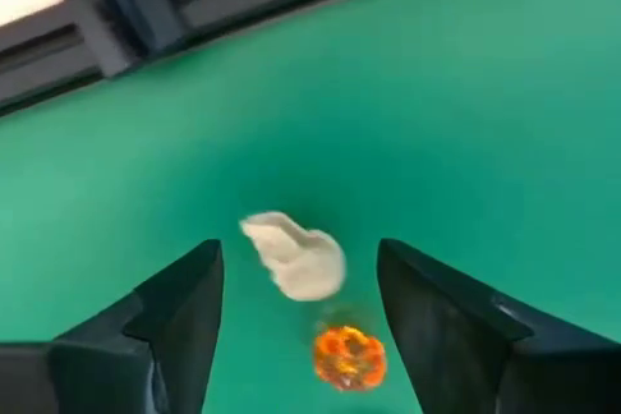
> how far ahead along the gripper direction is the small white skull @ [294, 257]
Still 0.005 meters.
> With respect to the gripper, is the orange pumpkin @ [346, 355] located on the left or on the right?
I'd say right.
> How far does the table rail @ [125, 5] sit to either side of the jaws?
Roughly 0.040 meters left.
